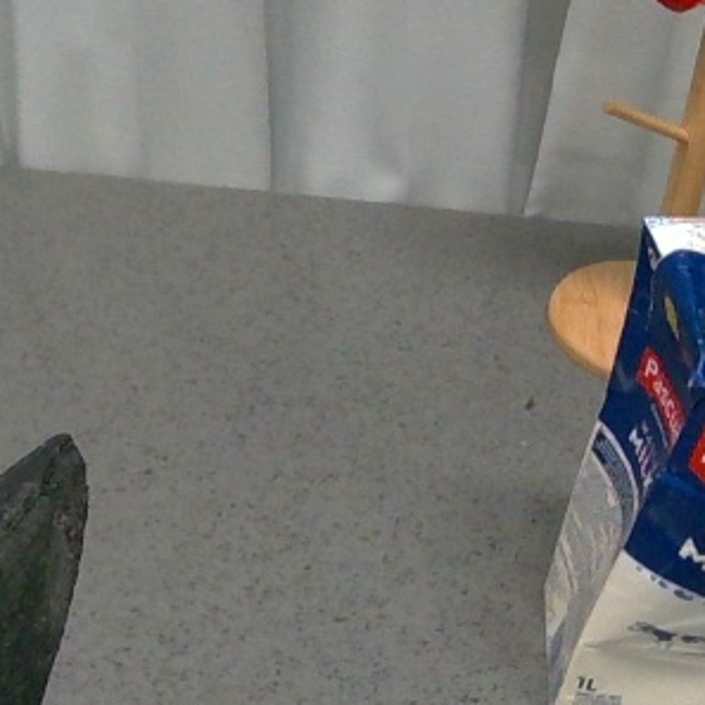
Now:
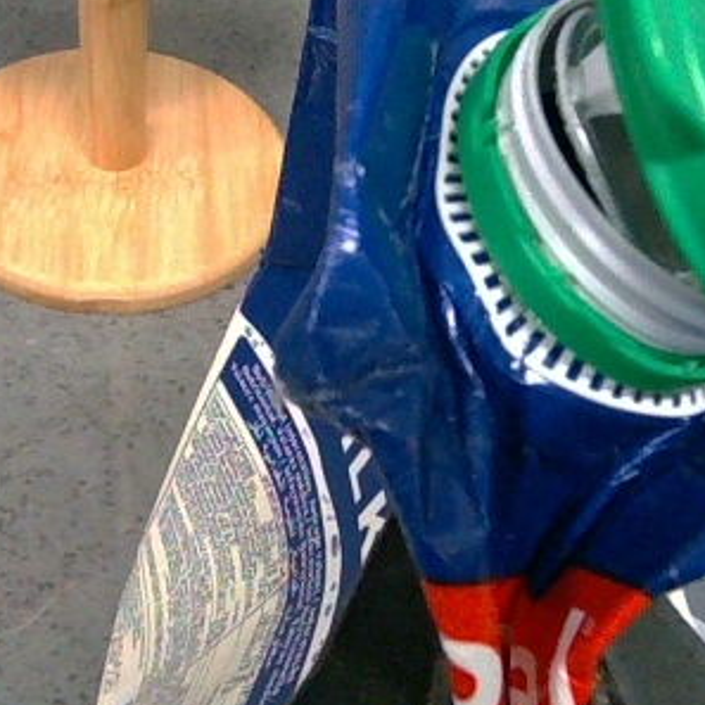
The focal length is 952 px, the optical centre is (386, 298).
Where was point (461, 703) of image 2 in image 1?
moved
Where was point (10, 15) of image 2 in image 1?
[565, 244]
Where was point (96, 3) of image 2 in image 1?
hidden
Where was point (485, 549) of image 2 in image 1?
on the gripper
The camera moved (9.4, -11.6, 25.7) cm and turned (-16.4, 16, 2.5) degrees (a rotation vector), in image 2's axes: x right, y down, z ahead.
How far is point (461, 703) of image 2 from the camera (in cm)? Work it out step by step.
Match in image 1: it moved, so can't triangulate
Depth ≈ 6.5 cm
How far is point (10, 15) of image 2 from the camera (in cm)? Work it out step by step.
Match in image 1: (565, 244)
Lens distortion: small
With the camera's turn undone = (565, 244) rotated by (16.4, -16, -2.5) degrees = (289, -43)
Parallax in x = 289 - 10 = 279 px
Pixels from centre = 289 - 386 = -97 px
Depth = (focal length · move right - pixels from centre · move ahead) / parallax = (952 · 9.4 - (-97) · 25.7) / 279 = (8948.8 - (-2492.9)) / 279 = 11441.7 / 279 = 41.0 cm
